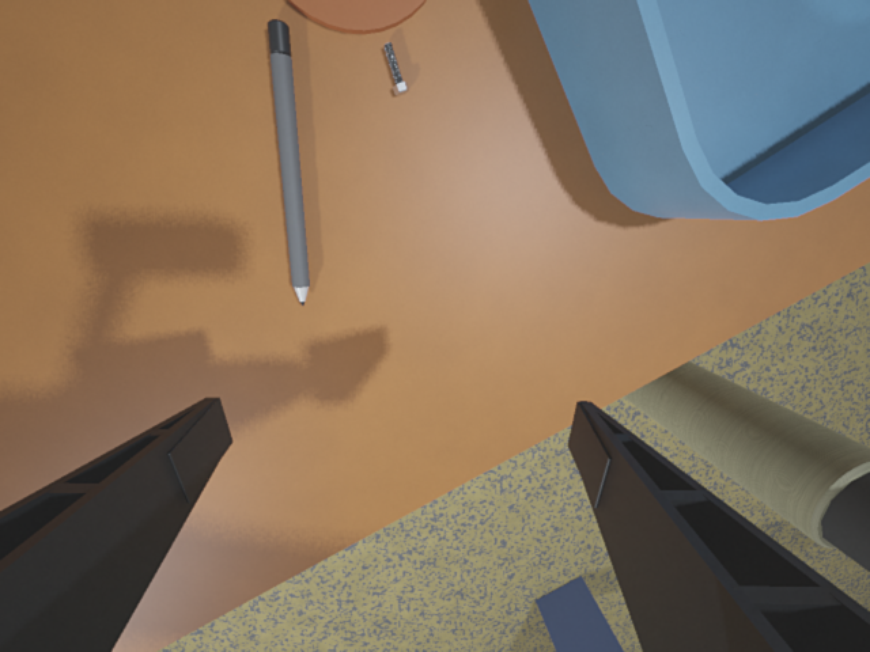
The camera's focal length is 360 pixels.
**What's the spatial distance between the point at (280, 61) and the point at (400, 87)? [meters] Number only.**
0.05

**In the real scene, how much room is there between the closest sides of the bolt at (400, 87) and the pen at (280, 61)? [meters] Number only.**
0.04

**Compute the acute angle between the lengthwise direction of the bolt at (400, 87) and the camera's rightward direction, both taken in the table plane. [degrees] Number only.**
72

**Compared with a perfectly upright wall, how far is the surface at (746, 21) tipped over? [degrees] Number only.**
90

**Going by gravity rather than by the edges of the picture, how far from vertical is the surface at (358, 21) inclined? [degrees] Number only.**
90

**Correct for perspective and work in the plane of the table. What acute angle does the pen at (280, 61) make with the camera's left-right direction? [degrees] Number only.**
89

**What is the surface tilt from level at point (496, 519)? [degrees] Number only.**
0

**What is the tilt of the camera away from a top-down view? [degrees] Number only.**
20

